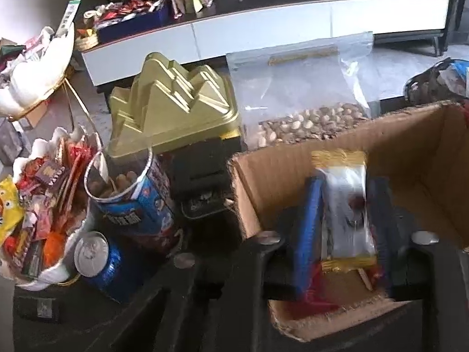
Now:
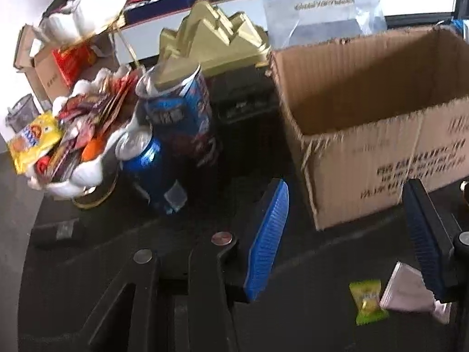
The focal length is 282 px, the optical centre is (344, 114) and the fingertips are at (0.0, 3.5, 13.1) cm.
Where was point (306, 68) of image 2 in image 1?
[279, 169]
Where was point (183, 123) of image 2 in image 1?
[141, 225]
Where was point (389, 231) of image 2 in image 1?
[380, 340]
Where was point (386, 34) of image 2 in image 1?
[381, 117]
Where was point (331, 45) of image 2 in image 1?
[310, 142]
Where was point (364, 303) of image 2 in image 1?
out of view
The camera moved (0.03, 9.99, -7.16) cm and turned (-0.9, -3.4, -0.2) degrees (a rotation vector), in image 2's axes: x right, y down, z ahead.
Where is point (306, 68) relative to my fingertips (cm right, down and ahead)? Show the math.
Same point in image 1: (279, 169)
Lens distortion: small
With the camera's turn undone = (279, 169) rotated by (0.9, 3.4, 0.2) degrees = (296, 164)
Shift in y = 164 - 68 = 96 px
Pixels from centre = 164 - 114 = 50 px
Depth = (focal length * move down - pixels from centre * move ahead) / shift = (282 * 9.99 - 50 * (-7.16)) / 96 = (2817.18 - (-358)) / 96 = 3175.18 / 96 = 33.1 cm
Right of the camera = (x - centre x) * depth / focal length = (306 - 344) * 33.1 / 282 = -4.5 cm
Down from the camera = (y - centre y) * depth / focal length = (68 - 114) * 33.1 / 282 = -5.4 cm
Offset = (right, down, depth) - fingertips = (-4.5, -5.4, 33.1) - (0.0, 3.5, 13.1) = (-4.5, -8.9, 20.0) cm
Between the fingers? no
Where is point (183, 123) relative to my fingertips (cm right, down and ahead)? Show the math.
Same point in image 1: (141, 225)
Lens distortion: too large to triangulate
Depth by eye: about 30.8 cm
Right of the camera: about -20.1 cm
Down from the camera: about 1.2 cm
Offset = (right, down, depth) - fingertips = (-20.1, 1.2, 30.8) - (0.0, 3.5, 13.1) = (-20.1, -2.3, 17.7) cm
Between the fingers? no
